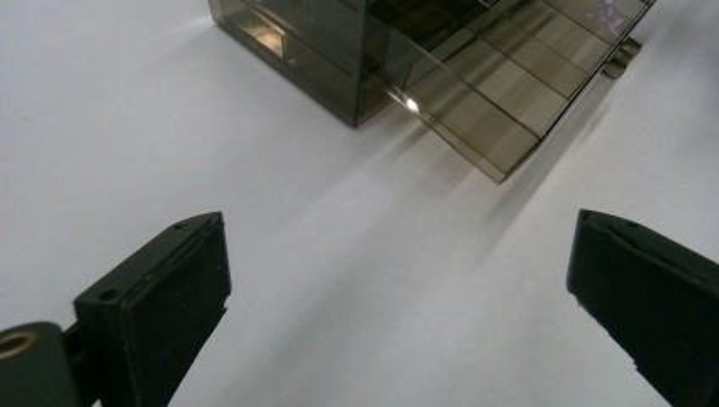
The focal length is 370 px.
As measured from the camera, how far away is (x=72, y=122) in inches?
7.70

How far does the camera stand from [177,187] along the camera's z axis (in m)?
0.181

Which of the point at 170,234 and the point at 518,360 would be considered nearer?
the point at 170,234

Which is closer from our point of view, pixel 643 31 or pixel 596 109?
pixel 596 109

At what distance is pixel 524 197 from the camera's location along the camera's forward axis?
0.650ft

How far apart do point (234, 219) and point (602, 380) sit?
0.175 meters

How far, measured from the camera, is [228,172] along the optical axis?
0.618 ft

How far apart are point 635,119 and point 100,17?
1.183 feet

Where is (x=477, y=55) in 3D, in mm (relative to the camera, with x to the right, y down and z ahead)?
(84, -106, 261)

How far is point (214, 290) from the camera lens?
0.273ft

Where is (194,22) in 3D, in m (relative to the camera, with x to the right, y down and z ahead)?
(-0.113, -0.123, 0.249)

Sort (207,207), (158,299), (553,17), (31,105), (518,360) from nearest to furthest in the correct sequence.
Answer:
1. (158,299)
2. (518,360)
3. (207,207)
4. (31,105)
5. (553,17)

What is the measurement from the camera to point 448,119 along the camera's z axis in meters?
0.166

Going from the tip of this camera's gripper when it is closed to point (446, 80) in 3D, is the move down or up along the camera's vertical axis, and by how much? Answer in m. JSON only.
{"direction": "up", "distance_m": 0.060}

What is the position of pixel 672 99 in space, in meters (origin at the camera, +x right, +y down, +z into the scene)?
(0.219, -0.073, 0.256)

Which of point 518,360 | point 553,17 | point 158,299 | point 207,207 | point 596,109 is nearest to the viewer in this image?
point 158,299

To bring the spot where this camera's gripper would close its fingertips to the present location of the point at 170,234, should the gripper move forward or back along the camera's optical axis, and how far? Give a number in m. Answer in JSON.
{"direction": "back", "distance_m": 0.035}

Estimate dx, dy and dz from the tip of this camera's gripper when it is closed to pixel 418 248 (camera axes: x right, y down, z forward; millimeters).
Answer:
(18, 14, 63)

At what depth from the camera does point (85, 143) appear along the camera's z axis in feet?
0.622

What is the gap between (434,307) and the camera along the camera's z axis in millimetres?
162

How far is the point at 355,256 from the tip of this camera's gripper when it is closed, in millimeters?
61

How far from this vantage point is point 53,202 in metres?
0.170

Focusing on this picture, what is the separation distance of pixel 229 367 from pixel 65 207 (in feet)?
0.360

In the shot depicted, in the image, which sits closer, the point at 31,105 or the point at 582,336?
the point at 582,336

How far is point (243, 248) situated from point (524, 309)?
0.130 m

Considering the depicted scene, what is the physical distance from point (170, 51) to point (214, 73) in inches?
1.40

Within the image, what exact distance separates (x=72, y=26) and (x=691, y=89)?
427mm
